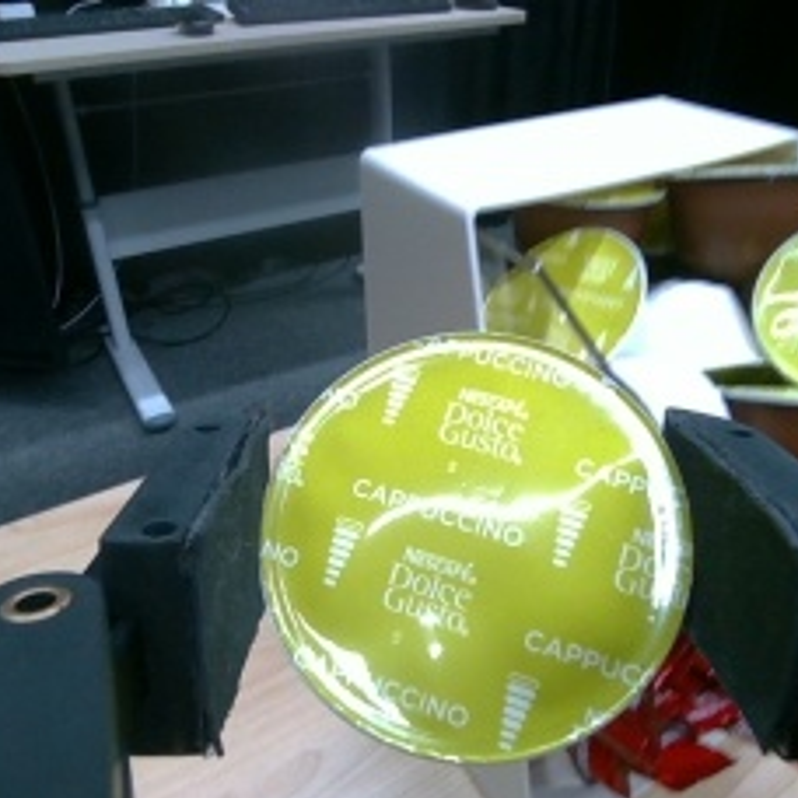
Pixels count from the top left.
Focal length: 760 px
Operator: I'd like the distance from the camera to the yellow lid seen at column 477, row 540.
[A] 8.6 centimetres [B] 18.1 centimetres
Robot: A
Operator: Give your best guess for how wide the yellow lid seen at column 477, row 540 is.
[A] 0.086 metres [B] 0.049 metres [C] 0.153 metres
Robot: B
